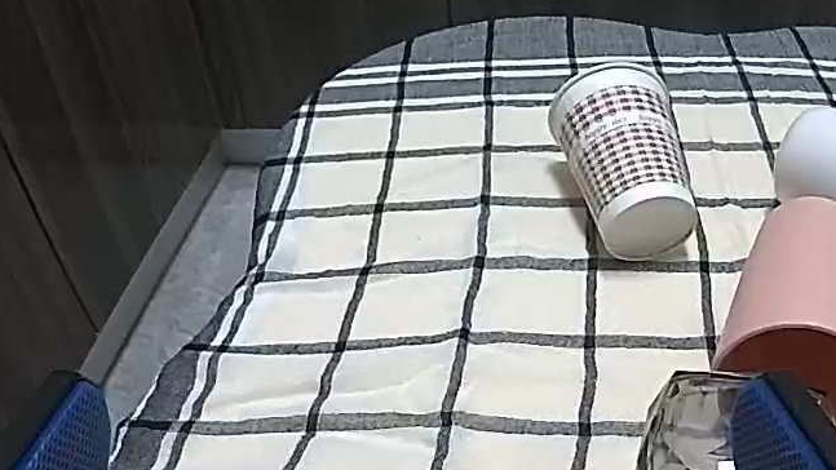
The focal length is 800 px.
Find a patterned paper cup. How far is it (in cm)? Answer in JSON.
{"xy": [611, 118], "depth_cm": 41.7}
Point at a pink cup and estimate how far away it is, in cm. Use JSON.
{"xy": [805, 316], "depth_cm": 27.6}
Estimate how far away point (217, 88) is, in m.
1.236
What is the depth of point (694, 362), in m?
0.355
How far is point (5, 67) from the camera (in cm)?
74.5
